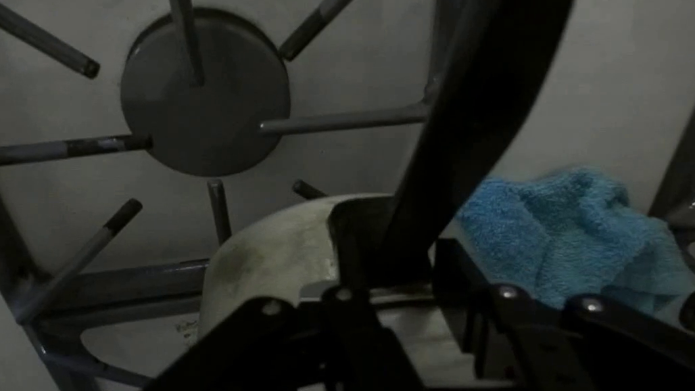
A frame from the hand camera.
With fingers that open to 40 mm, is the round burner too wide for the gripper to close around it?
Yes.
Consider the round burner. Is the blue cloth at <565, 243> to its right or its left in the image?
Right.
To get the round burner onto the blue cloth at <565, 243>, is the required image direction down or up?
Down.
